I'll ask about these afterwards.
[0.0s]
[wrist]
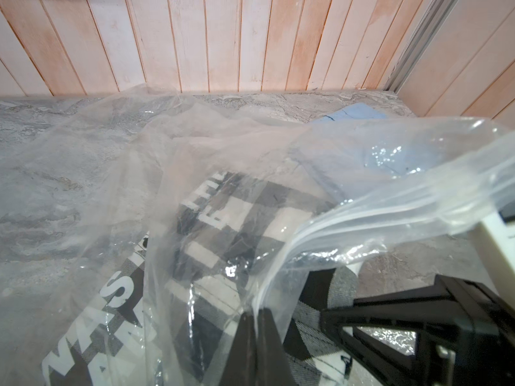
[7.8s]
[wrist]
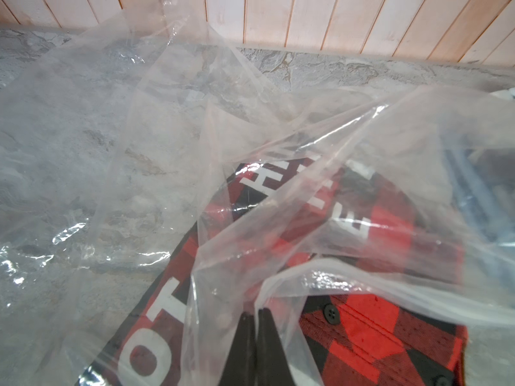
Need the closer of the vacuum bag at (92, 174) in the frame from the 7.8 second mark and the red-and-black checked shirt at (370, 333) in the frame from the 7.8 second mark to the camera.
red-and-black checked shirt
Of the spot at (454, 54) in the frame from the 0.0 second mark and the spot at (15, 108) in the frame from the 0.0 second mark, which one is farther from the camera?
spot at (454, 54) in the frame from the 0.0 second mark
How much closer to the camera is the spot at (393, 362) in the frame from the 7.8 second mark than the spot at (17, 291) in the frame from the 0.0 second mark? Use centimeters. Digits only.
10.9
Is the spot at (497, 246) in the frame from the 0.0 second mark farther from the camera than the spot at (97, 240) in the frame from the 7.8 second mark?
No.
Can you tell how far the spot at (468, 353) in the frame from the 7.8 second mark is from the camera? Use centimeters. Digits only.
20.4
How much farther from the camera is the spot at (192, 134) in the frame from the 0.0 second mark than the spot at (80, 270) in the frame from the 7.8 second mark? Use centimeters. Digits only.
22.6
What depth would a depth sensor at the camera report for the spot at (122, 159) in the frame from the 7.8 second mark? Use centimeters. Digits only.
26.2
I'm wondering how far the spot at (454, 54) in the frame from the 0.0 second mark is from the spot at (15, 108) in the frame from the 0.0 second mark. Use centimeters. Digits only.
96.7
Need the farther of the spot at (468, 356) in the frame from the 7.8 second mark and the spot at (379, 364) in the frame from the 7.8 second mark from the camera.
spot at (468, 356) in the frame from the 7.8 second mark
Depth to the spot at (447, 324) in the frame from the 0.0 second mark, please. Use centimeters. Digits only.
10.6
